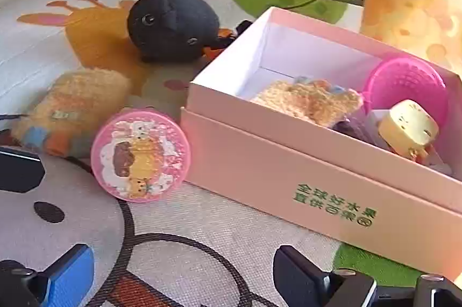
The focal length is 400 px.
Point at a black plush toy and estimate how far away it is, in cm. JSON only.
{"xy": [171, 23], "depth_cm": 34.1}
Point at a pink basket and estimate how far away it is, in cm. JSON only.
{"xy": [398, 79], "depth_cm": 31.6}
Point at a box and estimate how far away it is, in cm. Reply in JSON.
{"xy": [305, 174], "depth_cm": 21.1}
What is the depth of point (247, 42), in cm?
30.4
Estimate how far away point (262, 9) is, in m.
0.487
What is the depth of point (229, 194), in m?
0.242
